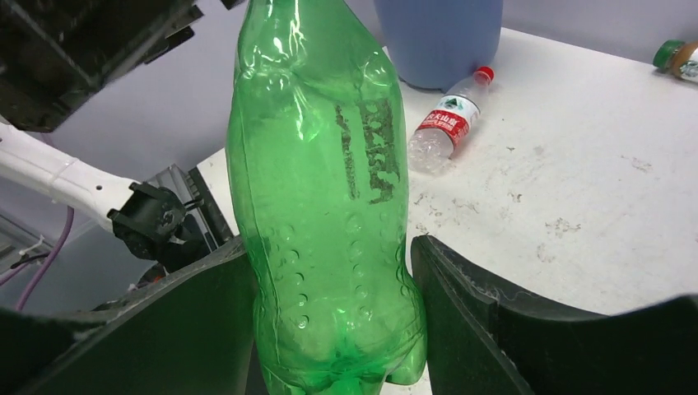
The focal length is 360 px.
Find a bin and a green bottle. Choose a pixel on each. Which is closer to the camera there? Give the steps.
Bin: pixel (440, 33), depth ~ 57.2 cm
Green bottle: pixel (329, 189), depth ~ 9.9 cm
Depths: 9.9 < 57.2
Closer to the camera: green bottle
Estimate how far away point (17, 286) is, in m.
0.659
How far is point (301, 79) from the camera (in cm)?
9.4
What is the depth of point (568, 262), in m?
0.407
